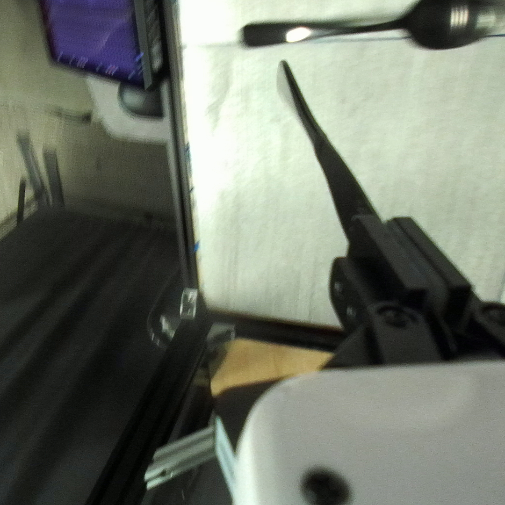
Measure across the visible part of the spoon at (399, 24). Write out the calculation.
Actual size ~ 18.7 cm
Opposite edges: (248, 24), (501, 24)
Size in the image = 501 - 248 = 253 px
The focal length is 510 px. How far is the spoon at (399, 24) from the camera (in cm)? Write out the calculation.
Distance = focal length * actual size / size in the image = 510 * 18.7 / 253 = 37.7 cm
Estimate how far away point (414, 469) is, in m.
0.069
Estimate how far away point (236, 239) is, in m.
0.558
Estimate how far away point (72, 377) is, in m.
1.102
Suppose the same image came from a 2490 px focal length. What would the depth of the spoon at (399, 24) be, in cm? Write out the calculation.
Distance = focal length * actual size / size in the image = 2490 * 18.7 / 253 = 184.0 cm
